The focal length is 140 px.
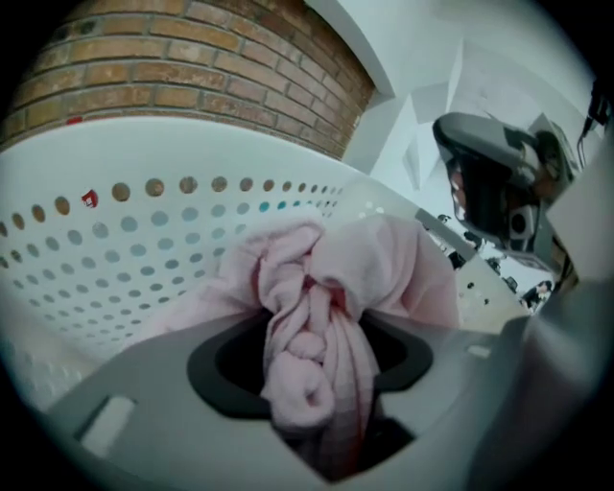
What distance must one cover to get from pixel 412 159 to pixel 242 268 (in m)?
2.30

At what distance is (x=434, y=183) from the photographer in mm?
3709

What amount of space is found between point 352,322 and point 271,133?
0.56 metres

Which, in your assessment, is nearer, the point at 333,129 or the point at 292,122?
the point at 292,122

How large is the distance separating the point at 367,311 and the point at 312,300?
4.1 cm

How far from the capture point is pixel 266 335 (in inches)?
3.60

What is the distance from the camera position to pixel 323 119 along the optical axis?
50.9 centimetres

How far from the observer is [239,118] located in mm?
323

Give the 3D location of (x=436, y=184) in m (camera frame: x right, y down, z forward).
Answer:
(4.196, -1.783, 3.646)

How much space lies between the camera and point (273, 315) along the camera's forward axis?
3.79 inches

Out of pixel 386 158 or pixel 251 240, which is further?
pixel 386 158

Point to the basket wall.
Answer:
(116, 241)

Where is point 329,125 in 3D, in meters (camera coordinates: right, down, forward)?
(0.093, -0.512, 0.548)

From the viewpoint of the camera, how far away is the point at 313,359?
0.08m

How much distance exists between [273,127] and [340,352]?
57.8cm

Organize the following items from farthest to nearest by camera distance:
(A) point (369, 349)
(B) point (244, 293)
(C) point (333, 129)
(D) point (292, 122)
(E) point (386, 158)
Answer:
(E) point (386, 158) → (C) point (333, 129) → (D) point (292, 122) → (B) point (244, 293) → (A) point (369, 349)

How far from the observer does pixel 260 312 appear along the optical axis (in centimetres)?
9.7

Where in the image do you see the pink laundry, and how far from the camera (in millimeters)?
[317, 289], 103 millimeters

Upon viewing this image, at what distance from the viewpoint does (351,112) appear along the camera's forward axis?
568mm
